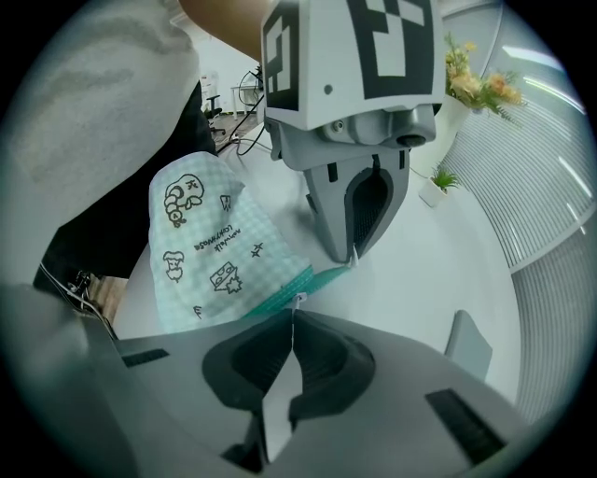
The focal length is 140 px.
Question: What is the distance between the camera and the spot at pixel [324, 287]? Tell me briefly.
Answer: The spot at pixel [324, 287] sits 13.7 cm from the camera.

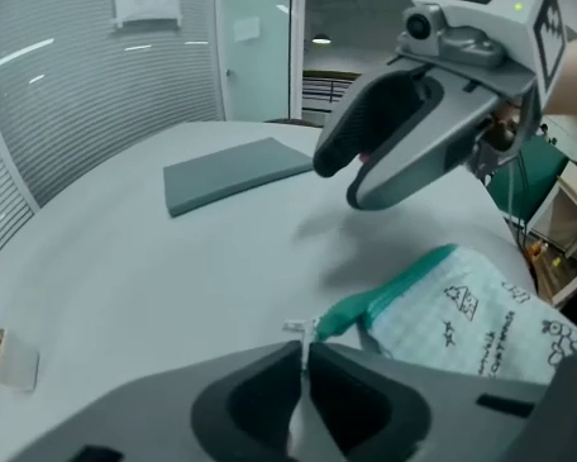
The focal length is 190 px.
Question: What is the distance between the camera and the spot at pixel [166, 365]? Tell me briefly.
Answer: The spot at pixel [166, 365] sits 10.2 cm from the camera.

